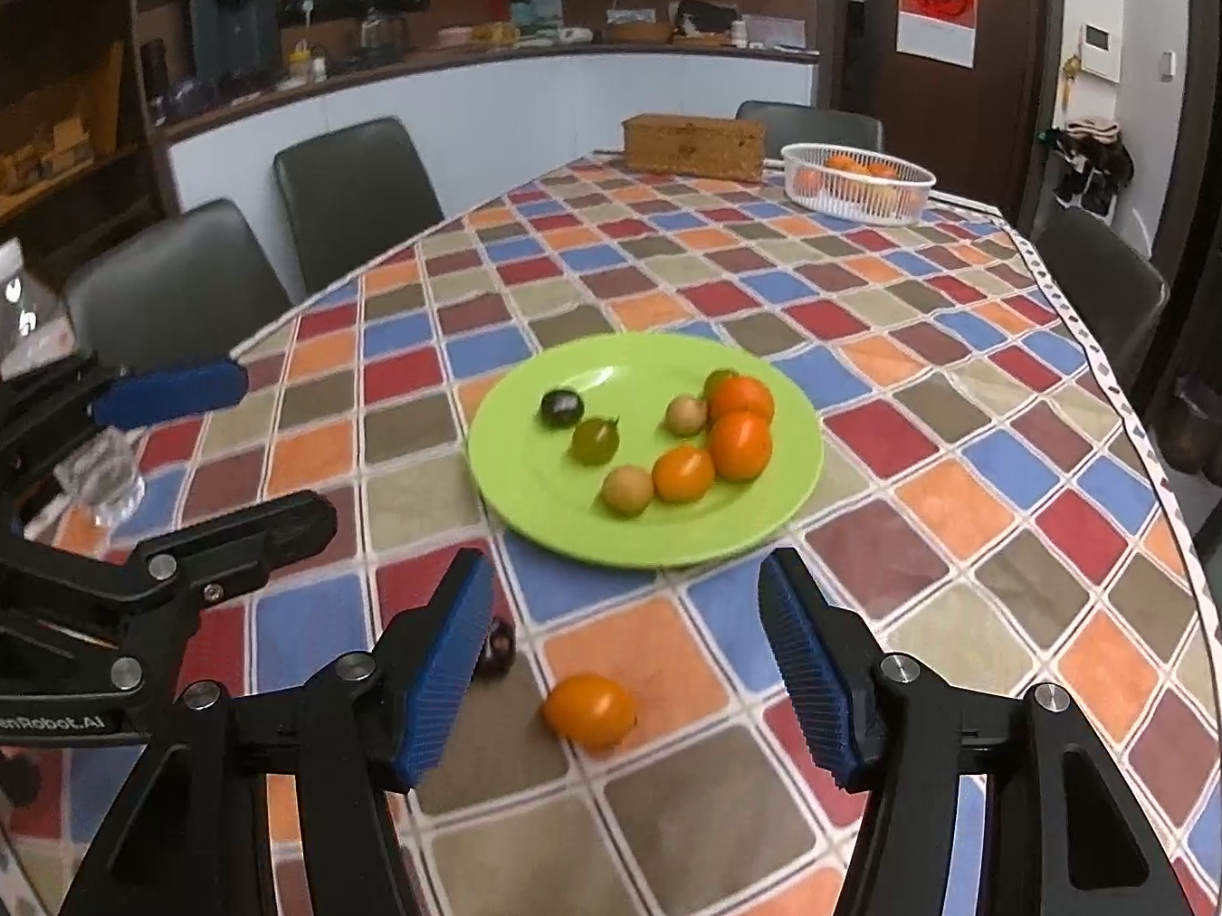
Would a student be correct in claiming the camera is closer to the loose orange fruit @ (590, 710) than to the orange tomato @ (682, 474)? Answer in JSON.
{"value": "yes"}
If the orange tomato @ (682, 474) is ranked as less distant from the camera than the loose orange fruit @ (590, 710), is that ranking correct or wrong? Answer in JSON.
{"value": "wrong"}
